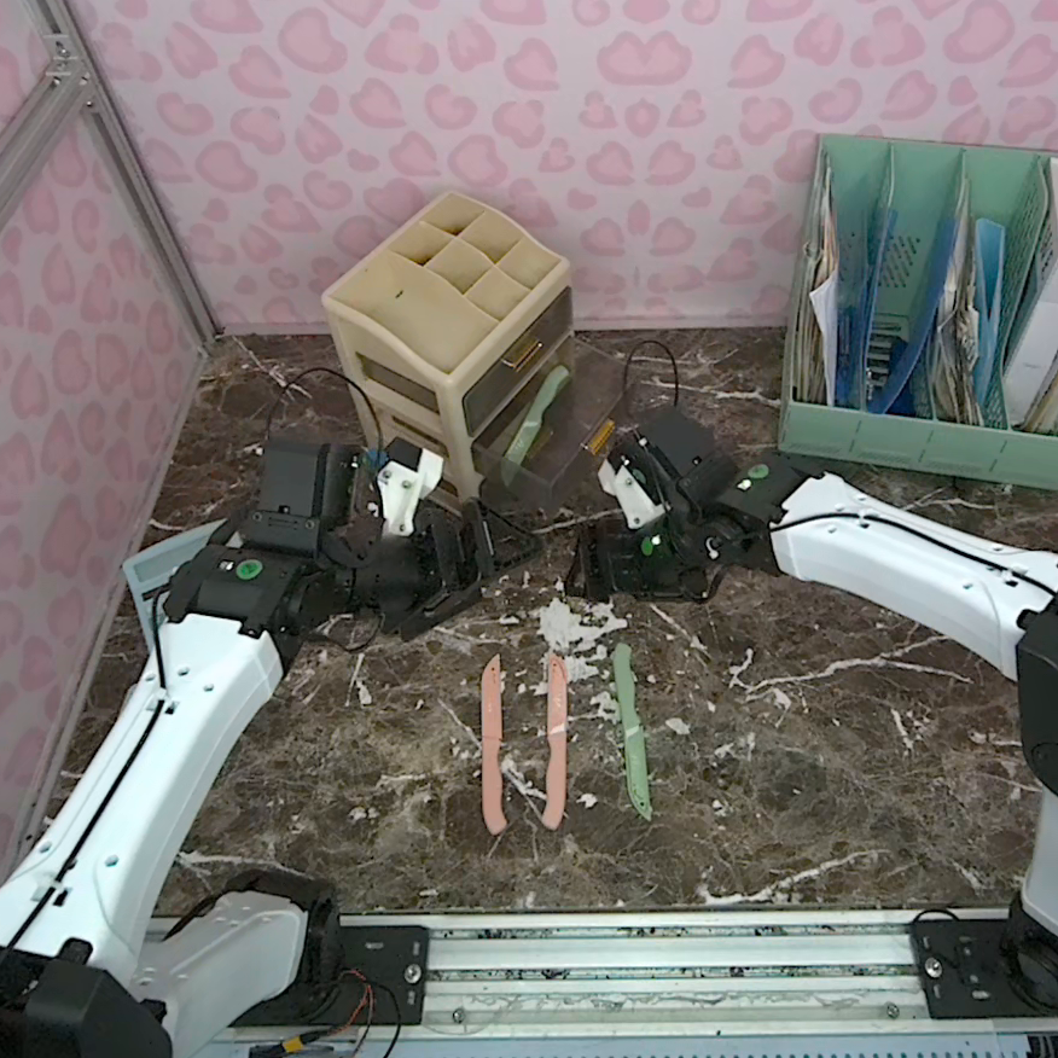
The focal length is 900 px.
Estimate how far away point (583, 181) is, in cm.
110.6
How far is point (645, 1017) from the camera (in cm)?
73.7
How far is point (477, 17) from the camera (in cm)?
95.5
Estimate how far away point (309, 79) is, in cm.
100.3
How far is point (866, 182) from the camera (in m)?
1.089
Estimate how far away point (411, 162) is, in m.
1.084
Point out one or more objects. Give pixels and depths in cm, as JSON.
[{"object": "blue folders in rack", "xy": [864, 268], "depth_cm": 98.6}, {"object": "green file organizer rack", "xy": [946, 297], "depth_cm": 95.1}, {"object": "aluminium mounting rail", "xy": [804, 980], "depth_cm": 76.0}]
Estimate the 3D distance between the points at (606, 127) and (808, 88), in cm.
23.1
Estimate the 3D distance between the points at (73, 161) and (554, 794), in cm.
83.3
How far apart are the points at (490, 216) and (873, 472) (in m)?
0.541
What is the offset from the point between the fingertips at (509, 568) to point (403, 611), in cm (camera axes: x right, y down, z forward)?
-7.3, 2.0, -7.3
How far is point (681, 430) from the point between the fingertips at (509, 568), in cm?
19.3
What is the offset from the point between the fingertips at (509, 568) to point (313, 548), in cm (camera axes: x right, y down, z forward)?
-11.6, -4.2, -15.8
